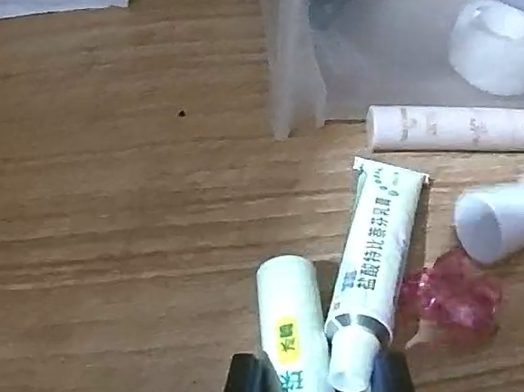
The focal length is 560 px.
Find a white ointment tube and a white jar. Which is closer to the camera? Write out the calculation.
White ointment tube: pixel (380, 263), depth ~ 13.8 cm
White jar: pixel (492, 45), depth ~ 17.6 cm
Comparison: 13.8 < 17.6
Closer to the camera: white ointment tube
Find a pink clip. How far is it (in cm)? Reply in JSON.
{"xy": [453, 299], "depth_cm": 15.1}
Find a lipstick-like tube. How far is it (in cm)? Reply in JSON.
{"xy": [470, 128], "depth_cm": 18.6}
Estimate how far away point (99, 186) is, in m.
0.17
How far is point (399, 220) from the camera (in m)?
0.15
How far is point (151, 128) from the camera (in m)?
0.19
